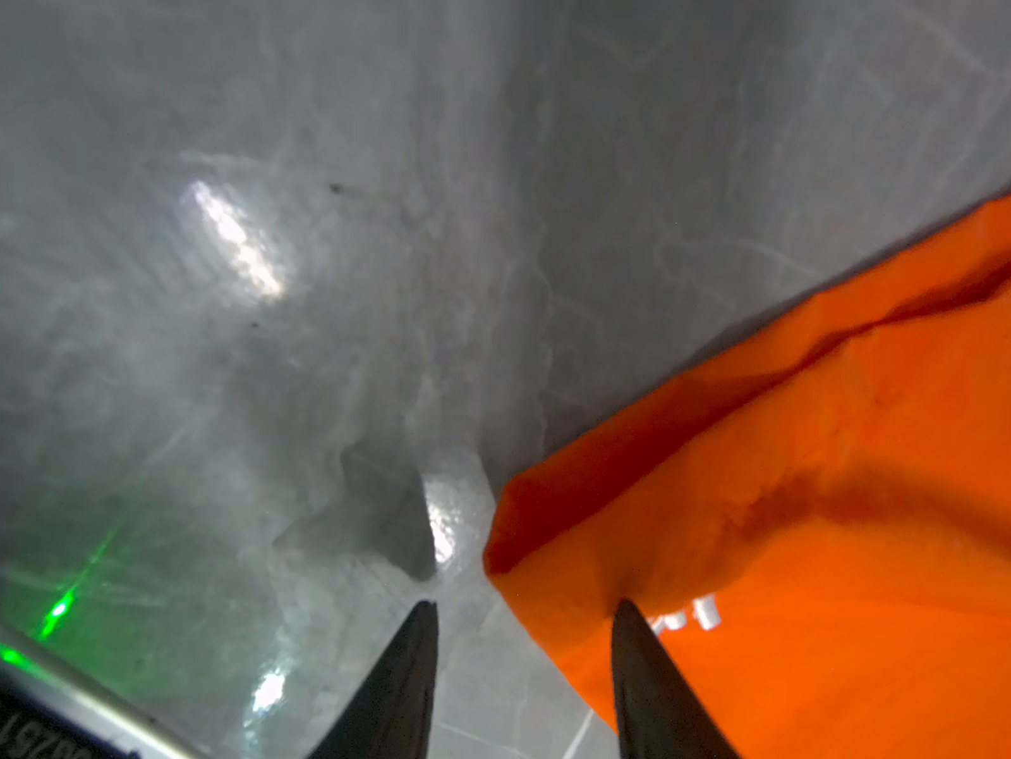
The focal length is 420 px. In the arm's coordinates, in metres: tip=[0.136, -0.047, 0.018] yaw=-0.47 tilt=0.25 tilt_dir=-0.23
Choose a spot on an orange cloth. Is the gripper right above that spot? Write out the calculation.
Orange cloth: pixel (895, 475)
Spot straight below the gripper: (520, 612)
Error right in the picture ≈ 0.104 m
Error up in the picture ≈ 0.018 m
Picture right, in the arm's axes = (cos(yaw), sin(yaw)) = (cos(-0.47), sin(-0.47)) = (0.892, -0.453)
Picture up, in the arm's axes = (-sin(yaw), cos(yaw)) = (0.453, 0.892)
Move = error right × picture right + error up × picture up = 0.104 × (0.892, -0.453) + 0.018 × (0.453, 0.892) = (0.101, -0.031) m
New position = tip + move = (0.136, -0.047) + (0.101, -0.031) = (0.237, -0.078) m
Length of the move = √(0.101² + (-0.031)²) = 0.106 m
Lined up (within 0.02 m)? 0.106 ≥ 0.02, so no
